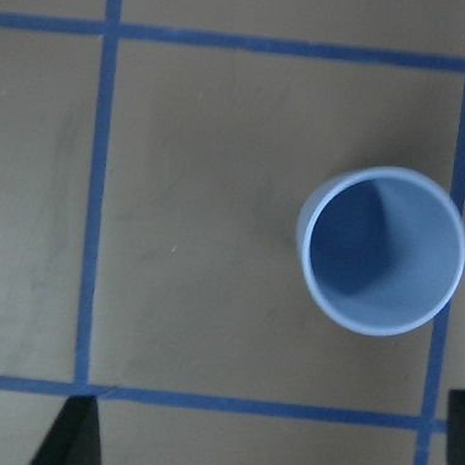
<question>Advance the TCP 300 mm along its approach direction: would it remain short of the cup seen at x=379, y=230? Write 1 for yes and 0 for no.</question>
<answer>0</answer>
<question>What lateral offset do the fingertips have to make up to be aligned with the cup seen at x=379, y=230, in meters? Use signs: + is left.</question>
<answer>-0.088</answer>
